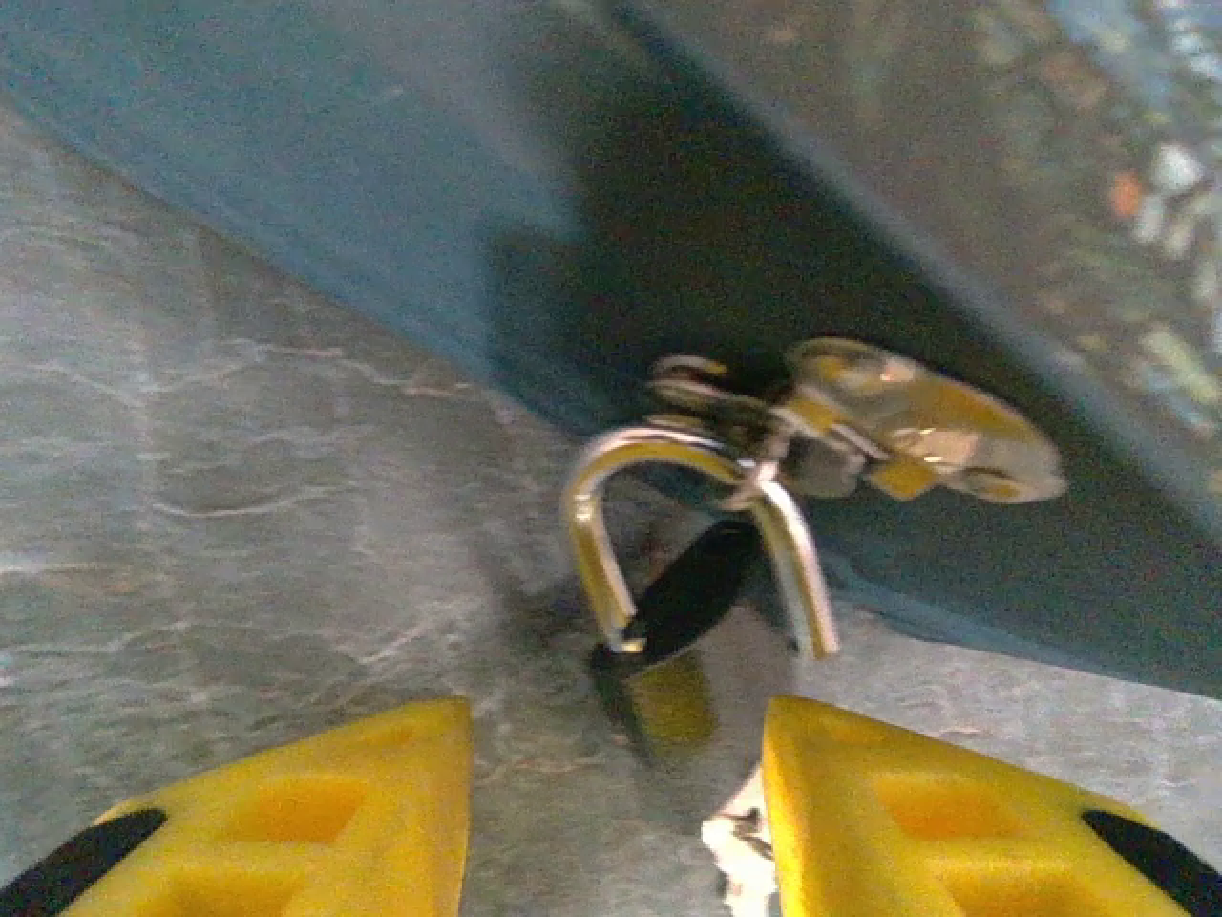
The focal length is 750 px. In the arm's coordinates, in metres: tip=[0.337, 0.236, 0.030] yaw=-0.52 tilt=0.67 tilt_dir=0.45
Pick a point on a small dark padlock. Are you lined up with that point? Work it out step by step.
Small dark padlock: at (690, 696)
Going straight down, the gripper lands at: (579, 706)
Offset right in the image ~ 0.017 m
Offset up in the image ~ 0.000 m
Image right, in the arm's axes = (cos(yaw), sin(yaw)) = (cos(-0.52), sin(-0.52)) = (0.868, -0.497)
Image up, in the arm's axes = (-sin(yaw), cos(yaw)) = (0.497, 0.868)
Move = offset right * image right + offset up * image up = 0.017 * (0.868, -0.497) + 0.000 * (0.497, 0.868) = (0.015, -0.008) m
Target = tip + move = (0.337, 0.236) + (0.015, -0.008) = (0.352, 0.228) m
Distance to move = sqrt(0.015**2 + (-0.008)**2) = 0.017 m
Lined up (within 0.02 m)? 0.017 < 0.02, so yes
